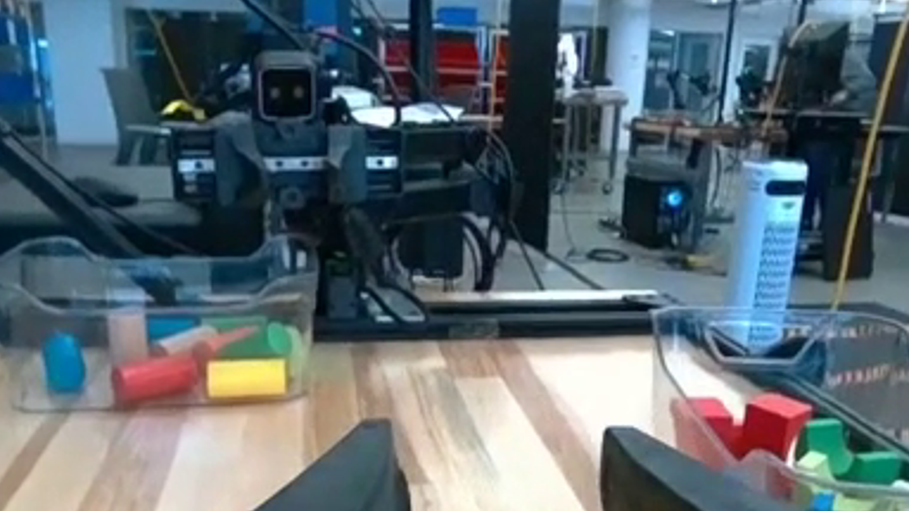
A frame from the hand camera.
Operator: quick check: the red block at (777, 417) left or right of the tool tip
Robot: Right, no doubt.
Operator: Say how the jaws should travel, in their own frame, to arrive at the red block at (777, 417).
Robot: Move 20.5 cm to the right, 16.7 cm down and 33.4 cm forward.
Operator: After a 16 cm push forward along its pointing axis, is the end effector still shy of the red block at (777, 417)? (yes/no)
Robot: yes
